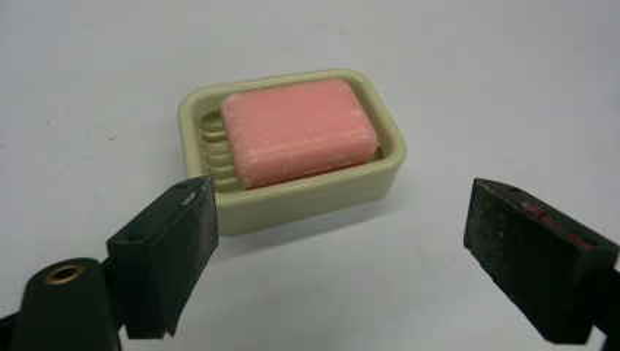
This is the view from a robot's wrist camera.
Query: Can you estimate how wide the cream soap dish actually is? Report lengths in centimetres. Tell me briefly.
Result: 12.1 cm wide.
Query: What's the distance to the cream soap dish from the camera position? Report lengths in centimetres. Tell me briefly.
Result: About 17.9 cm.
